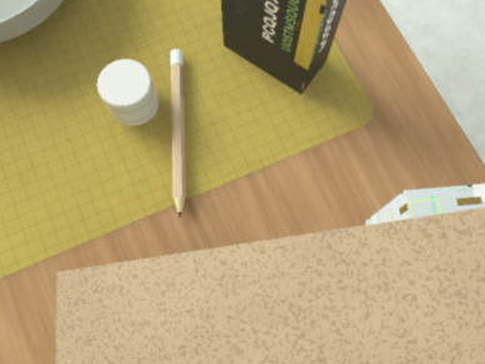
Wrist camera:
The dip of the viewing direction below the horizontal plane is 72°.
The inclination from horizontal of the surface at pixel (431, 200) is 0°.
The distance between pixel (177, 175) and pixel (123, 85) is 0.07 m.
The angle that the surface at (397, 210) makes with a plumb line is 0°.
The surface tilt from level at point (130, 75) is 0°.
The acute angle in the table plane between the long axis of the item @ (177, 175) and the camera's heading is 4°.
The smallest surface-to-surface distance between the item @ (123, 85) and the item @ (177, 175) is 0.01 m.
